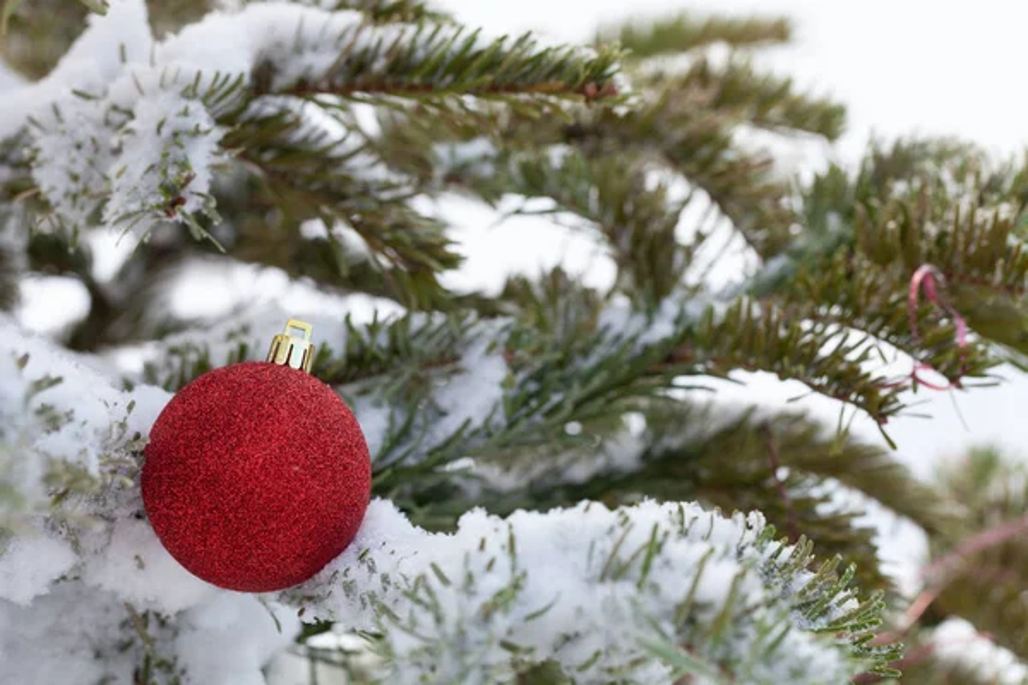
Before I do anything, I need to know how wide the red christmas ornament is.
Answer:
6.0 cm
How far do you reckon the red christmas ornament @ (256, 471) is from the fir tree branch @ (609, 559)?
Answer:
That's roughly 9.9 cm.
How far is the fir tree branch @ (609, 559) from me, looking through this camera?
Answer:
30.8 cm.
What's the distance from my viewpoint to the red christmas ornament?
Answer:
Around 34.1 cm.
